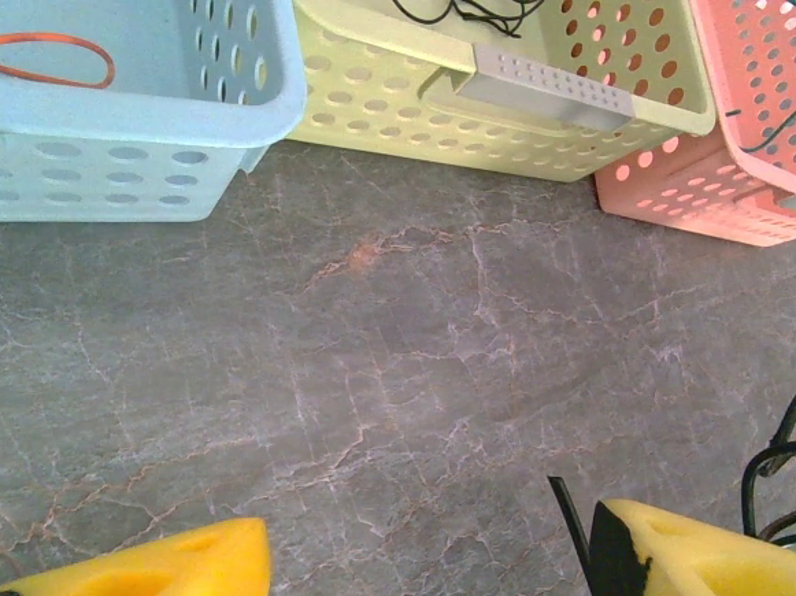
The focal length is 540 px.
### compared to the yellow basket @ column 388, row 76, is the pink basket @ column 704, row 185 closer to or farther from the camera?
Farther

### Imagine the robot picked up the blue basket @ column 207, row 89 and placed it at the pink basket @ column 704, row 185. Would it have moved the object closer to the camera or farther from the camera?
Farther

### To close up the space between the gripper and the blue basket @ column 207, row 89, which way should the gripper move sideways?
Left

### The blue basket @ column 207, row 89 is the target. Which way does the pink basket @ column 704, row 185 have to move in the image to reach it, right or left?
Left

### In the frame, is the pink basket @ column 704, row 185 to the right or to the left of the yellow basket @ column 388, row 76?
Right

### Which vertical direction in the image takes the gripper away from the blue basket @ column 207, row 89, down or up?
Down

